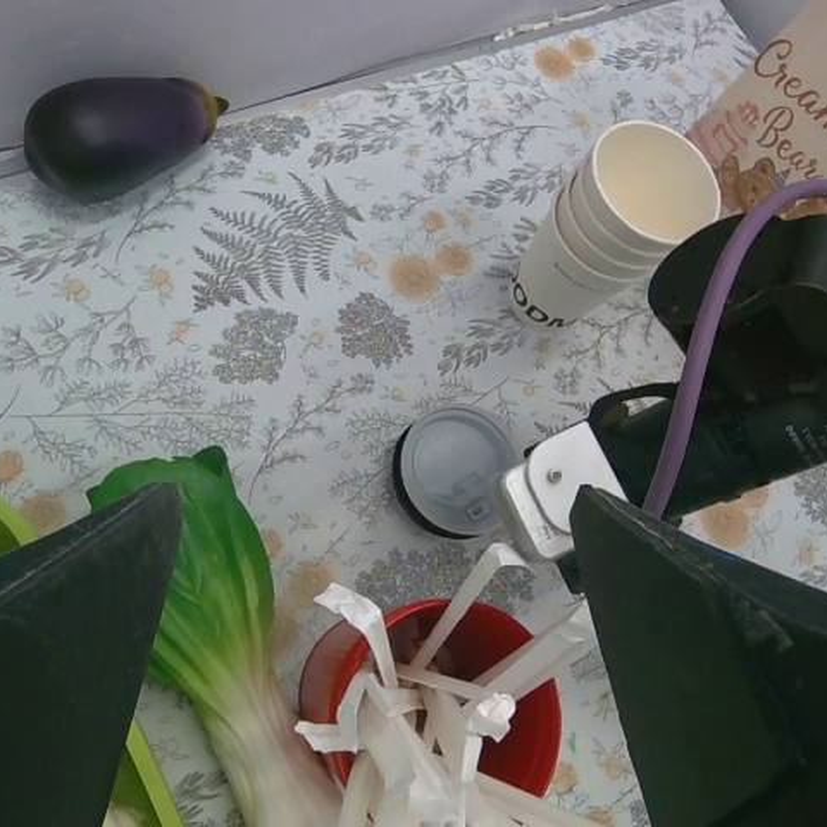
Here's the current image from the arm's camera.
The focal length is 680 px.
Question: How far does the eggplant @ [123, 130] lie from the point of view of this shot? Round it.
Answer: About 45 cm.

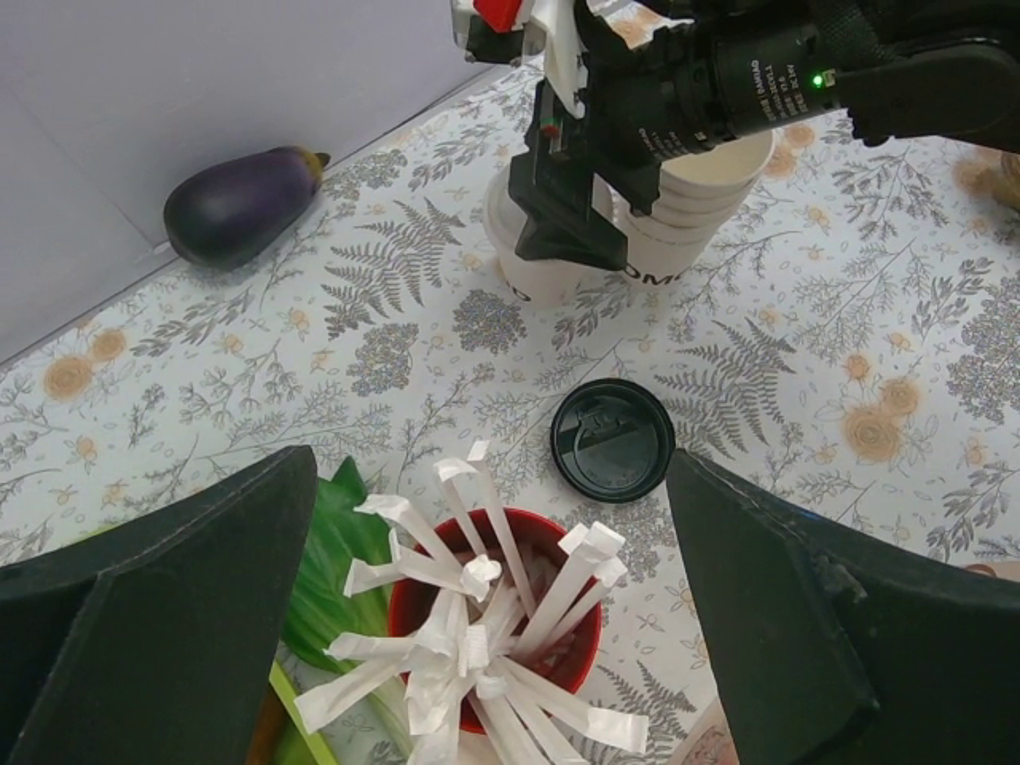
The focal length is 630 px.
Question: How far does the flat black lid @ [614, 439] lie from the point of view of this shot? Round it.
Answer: About 47 cm.

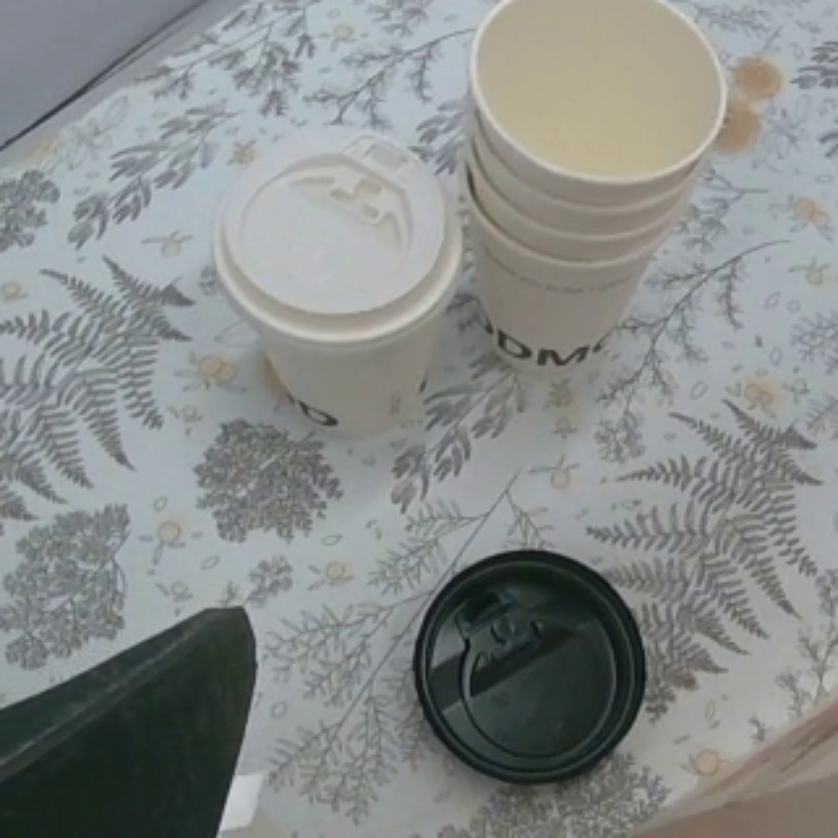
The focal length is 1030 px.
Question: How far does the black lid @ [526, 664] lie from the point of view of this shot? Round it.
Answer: About 41 cm.

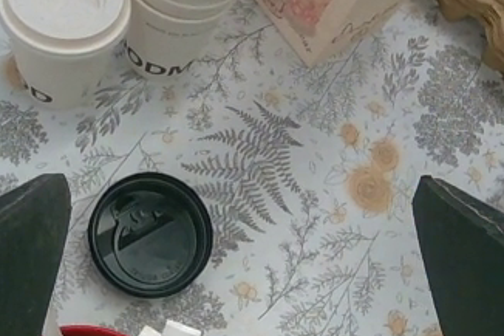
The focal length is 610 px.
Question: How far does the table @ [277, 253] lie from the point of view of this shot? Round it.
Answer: About 50 cm.

